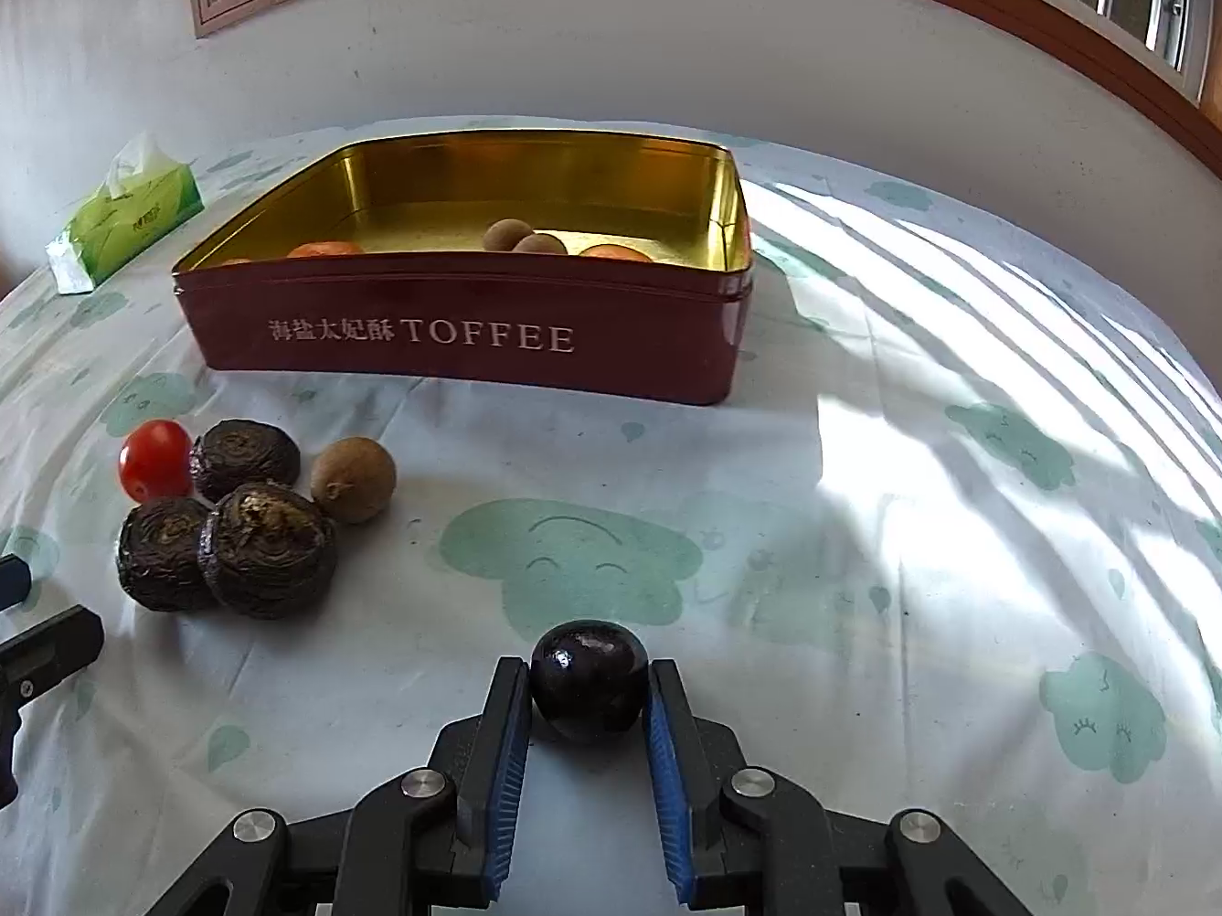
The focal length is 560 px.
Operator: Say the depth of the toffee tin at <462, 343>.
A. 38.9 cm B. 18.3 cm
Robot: B.
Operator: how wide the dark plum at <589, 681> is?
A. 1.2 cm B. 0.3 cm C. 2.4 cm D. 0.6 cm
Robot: C.
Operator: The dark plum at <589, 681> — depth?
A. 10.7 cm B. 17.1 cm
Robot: A.
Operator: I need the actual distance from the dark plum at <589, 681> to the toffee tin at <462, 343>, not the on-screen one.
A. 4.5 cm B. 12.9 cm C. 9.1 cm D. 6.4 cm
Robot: B.
